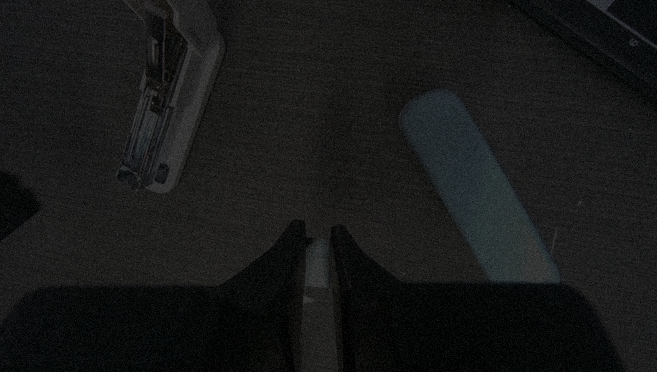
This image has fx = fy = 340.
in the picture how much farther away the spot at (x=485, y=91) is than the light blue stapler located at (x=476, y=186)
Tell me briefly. 28 mm more distance.
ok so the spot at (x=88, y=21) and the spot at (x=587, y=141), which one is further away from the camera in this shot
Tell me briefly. Probably the spot at (x=88, y=21).
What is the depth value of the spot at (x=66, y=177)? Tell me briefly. 229 mm.
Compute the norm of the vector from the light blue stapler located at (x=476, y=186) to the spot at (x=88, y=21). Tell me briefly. About 232 mm.
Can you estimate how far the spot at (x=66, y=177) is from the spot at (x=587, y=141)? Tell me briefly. Around 319 mm, point to point.
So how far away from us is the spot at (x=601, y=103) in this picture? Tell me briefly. It's about 163 mm away.
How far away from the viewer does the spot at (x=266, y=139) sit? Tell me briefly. 198 mm from the camera.
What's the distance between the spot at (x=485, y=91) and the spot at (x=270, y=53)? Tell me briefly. I'd say 115 mm.
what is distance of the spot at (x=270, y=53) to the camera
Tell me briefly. Approximately 183 mm.
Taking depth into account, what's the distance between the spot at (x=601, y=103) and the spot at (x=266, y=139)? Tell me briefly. roughly 175 mm
